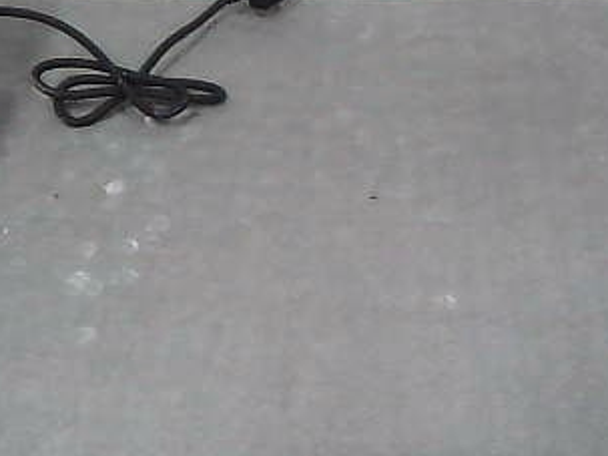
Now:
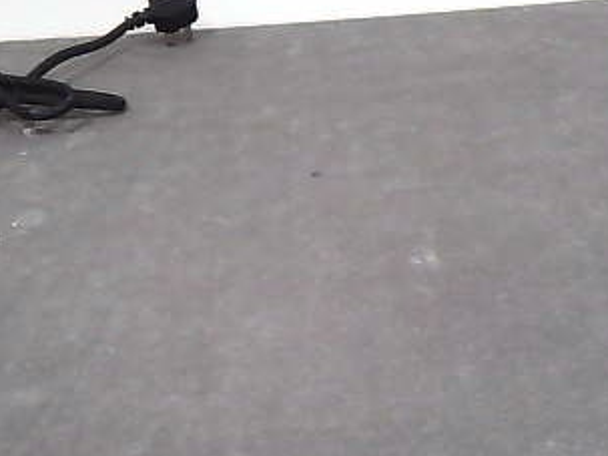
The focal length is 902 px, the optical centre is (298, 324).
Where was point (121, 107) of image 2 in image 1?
[222, 98]
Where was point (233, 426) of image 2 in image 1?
[305, 435]
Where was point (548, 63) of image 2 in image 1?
[579, 78]
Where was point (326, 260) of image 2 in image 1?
[375, 291]
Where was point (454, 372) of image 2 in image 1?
[452, 406]
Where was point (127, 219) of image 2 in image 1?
[230, 233]
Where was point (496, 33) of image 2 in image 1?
[543, 30]
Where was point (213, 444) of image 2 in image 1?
[292, 448]
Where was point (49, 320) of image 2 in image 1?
[180, 329]
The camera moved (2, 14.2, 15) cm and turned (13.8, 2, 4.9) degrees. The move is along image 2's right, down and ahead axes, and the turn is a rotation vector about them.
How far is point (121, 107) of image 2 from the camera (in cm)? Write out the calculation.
Match in image 1: (222, 98)
Lens distortion: small
With the camera's turn undone = (222, 98) rotated by (-13.8, -2, -4.9) degrees = (183, 328)
Disparity in y = 328 - 107 = 221 px
Pixels from centre = 328 - 324 = 4 px
Depth = (focal length × move down - pixels from centre × move ahead) / disparity = (902 × 14.2 - 4 × 15) / 221 = (12808.4 - 60) / 221 = 12748.4 / 221 = 57.7 cm
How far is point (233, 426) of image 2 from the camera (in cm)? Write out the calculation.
Match in image 1: (305, 435)
Lens distortion: small
With the camera's turn undone = (305, 435) rotated by (-13.8, -2, -4.9) degrees = (293, 667)
Disparity in y = 667 - 426 = 241 px
Pixels from centre = 667 - 324 = 343 px
Depth = (focal length × move down - pixels from centre × move ahead) / disparity = (902 × 14.2 - 343 × 15) / 241 = (12808.4 - 5145) / 241 = 7663.4 / 241 = 31.8 cm
